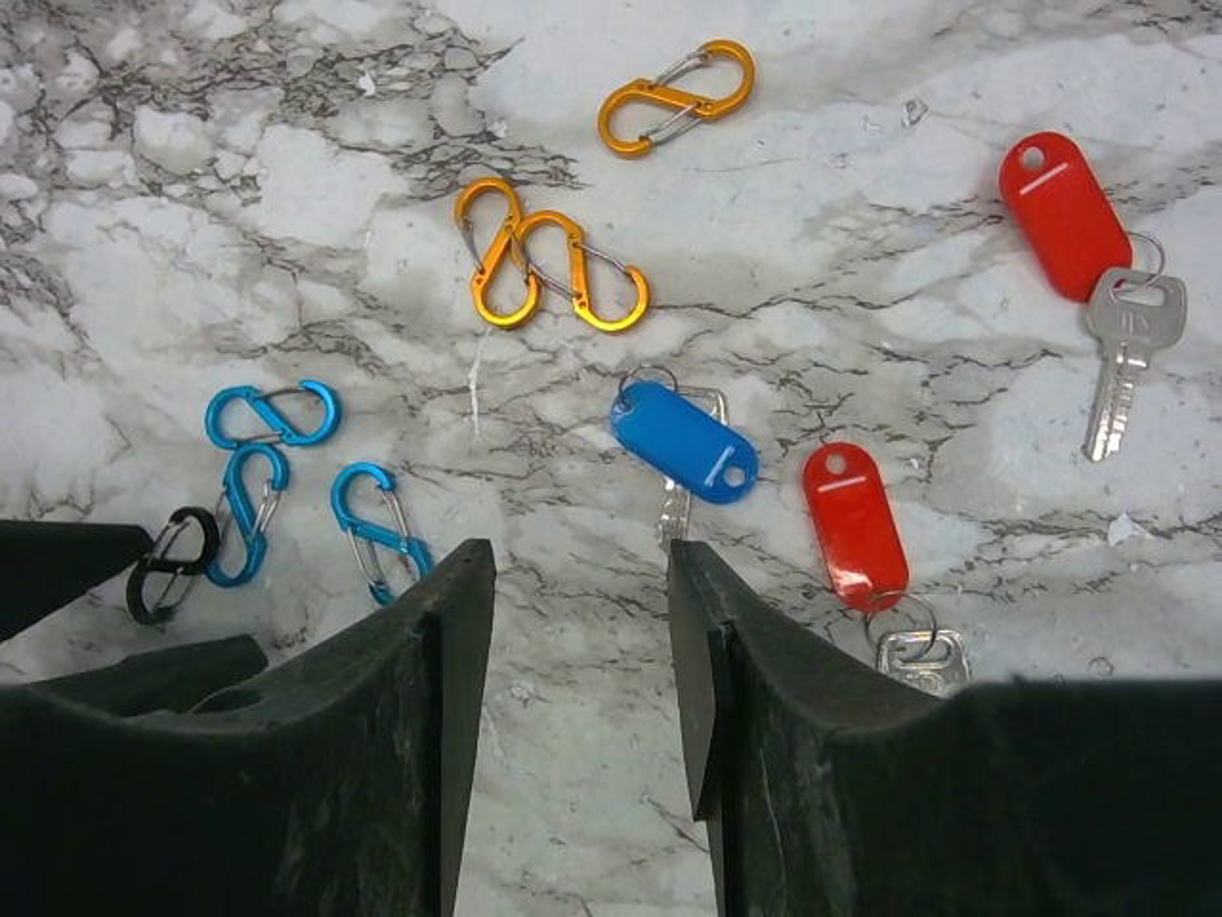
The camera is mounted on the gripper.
Not the length, the width: how wide is the blue-tagged key @ [659, 425]?
Answer: 2.1 centimeters
What is the true length of the red-tagged key @ [1054, 195], not its size in pixels?
Answer: 4.3 centimeters
Can u tell how long the blue-tagged key @ [659, 425] is
Answer: 4.8 centimeters
What is the Euclidean distance between the blue-tagged key @ [659, 425] and the silver key @ [1135, 329]?
Answer: 13.3 centimeters
